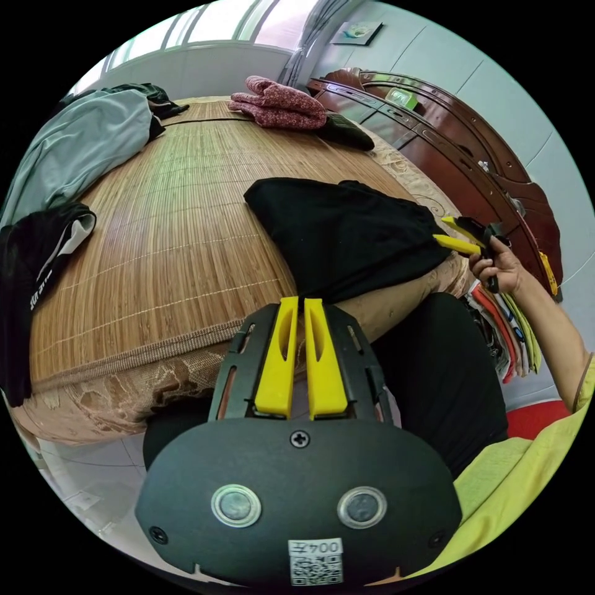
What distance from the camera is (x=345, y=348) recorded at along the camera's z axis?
0.277ft

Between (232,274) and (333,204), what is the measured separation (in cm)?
19.4

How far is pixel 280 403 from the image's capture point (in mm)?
62

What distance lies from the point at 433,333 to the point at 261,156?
527mm

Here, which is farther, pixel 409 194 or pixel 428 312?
pixel 409 194

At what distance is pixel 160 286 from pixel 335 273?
0.19 metres

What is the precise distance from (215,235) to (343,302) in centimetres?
18.0

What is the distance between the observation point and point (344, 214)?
0.847 feet

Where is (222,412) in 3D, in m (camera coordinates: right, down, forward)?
(-0.031, 0.044, 0.058)

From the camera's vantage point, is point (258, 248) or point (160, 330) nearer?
point (160, 330)

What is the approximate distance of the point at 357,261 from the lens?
22.3cm

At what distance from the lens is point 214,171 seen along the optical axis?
0.823 ft

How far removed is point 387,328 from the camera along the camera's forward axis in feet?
0.97

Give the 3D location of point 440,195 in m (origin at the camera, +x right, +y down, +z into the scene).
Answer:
(0.599, -0.454, 0.510)

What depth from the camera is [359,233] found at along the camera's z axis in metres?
0.25

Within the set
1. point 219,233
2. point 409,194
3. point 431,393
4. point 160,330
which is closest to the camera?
point 160,330

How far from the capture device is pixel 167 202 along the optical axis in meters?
0.19

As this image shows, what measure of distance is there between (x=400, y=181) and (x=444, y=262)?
442 millimetres

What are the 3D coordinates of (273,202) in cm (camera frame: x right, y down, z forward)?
(-3.4, -13.5, 21.4)

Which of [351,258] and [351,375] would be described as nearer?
[351,375]

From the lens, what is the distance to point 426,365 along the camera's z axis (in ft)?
0.86

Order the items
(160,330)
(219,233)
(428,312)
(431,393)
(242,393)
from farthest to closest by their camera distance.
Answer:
(428,312) > (431,393) > (219,233) > (160,330) > (242,393)

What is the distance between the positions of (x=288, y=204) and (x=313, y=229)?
0.05 meters
